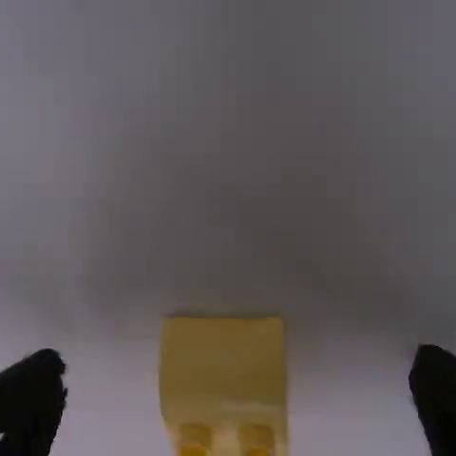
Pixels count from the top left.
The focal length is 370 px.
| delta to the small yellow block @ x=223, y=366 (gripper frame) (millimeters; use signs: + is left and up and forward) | (4, 1, 0) |
